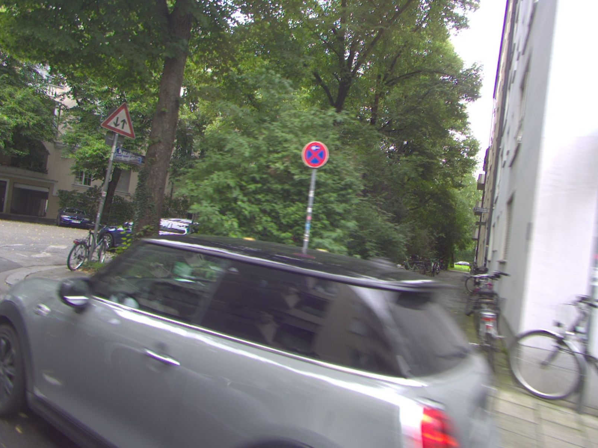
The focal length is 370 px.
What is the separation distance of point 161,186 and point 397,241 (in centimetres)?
717

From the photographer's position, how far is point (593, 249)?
3.93m

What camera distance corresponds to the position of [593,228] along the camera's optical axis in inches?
155

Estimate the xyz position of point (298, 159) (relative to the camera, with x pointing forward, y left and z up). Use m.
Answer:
(6.65, 0.00, 1.11)

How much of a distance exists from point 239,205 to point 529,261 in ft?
14.7

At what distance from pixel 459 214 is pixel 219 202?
41331mm

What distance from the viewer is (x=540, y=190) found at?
4226 mm

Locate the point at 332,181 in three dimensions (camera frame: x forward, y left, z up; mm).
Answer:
(6801, -622, 760)

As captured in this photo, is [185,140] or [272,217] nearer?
[272,217]

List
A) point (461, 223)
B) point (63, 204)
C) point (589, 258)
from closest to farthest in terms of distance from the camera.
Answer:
1. point (589, 258)
2. point (63, 204)
3. point (461, 223)

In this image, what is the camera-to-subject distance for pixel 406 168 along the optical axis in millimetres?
12201

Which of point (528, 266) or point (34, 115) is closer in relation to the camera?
point (528, 266)

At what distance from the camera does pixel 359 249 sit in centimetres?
1064

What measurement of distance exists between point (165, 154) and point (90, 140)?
18.1 meters

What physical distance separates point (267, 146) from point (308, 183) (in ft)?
3.33

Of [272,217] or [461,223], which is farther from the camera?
[461,223]

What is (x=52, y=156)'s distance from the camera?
33.5 m

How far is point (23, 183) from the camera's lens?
106 feet

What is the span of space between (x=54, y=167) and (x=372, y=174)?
31451 millimetres

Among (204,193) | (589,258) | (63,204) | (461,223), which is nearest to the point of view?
(589,258)

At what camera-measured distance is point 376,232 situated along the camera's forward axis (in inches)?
448

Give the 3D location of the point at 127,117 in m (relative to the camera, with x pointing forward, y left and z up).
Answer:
(9.10, 4.10, 2.45)

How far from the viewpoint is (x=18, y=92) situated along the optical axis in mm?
22878
